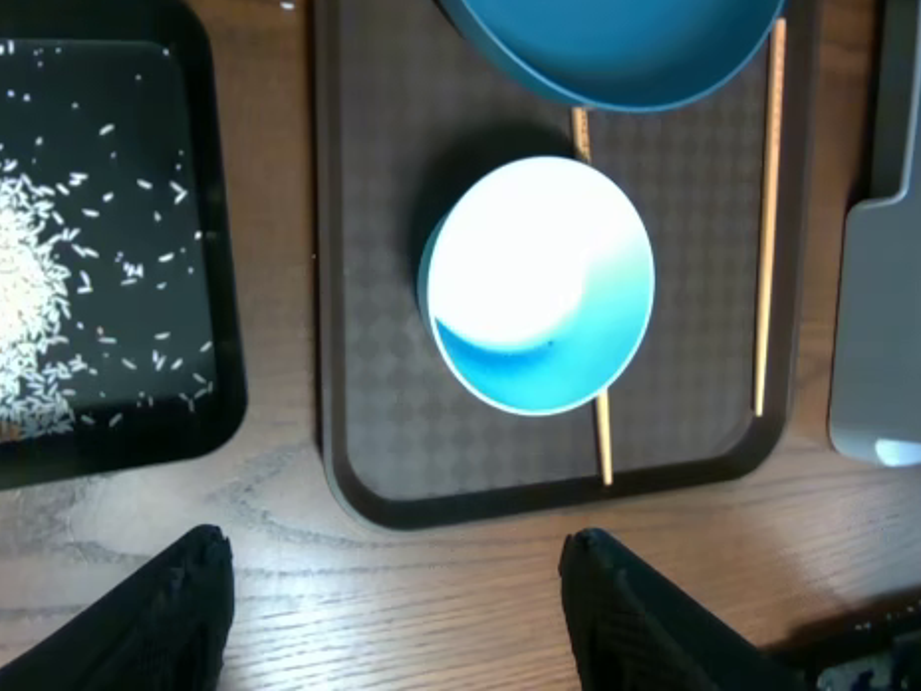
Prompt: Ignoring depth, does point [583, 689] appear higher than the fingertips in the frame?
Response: no

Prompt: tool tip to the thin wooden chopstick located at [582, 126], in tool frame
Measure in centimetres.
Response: 10.1 centimeters right / 2.1 centimeters up / 29.3 centimeters forward

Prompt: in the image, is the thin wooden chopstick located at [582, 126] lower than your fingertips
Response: no

